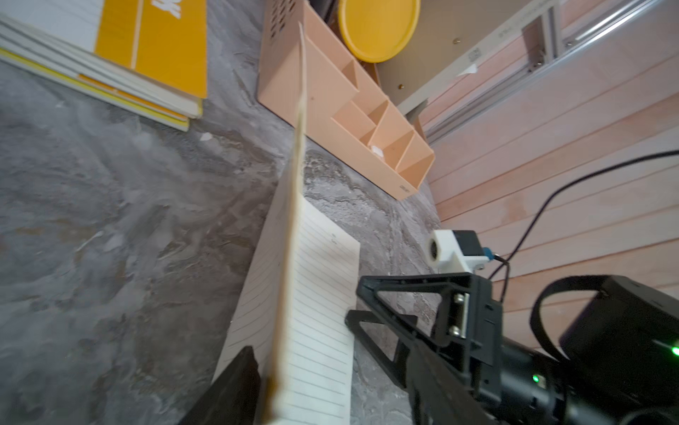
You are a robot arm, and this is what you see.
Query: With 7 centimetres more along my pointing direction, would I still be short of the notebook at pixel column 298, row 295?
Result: Yes
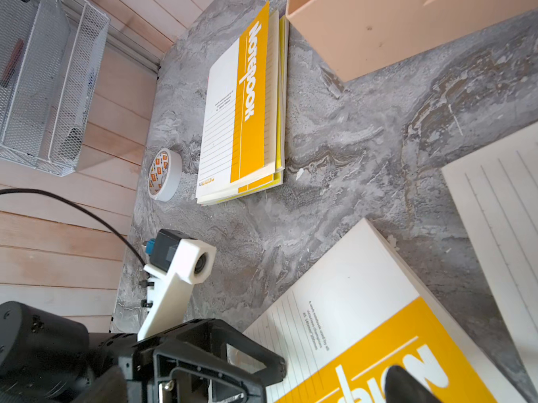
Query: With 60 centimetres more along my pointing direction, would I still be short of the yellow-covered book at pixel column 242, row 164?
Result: No
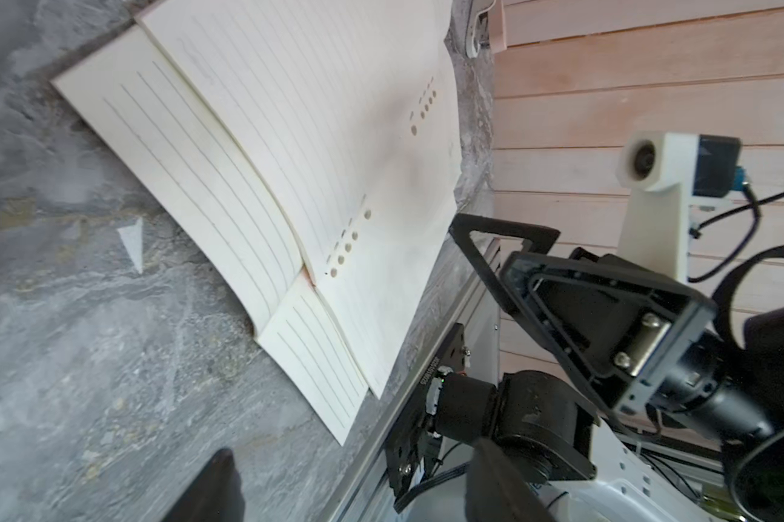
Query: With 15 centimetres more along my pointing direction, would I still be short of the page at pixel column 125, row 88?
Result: No
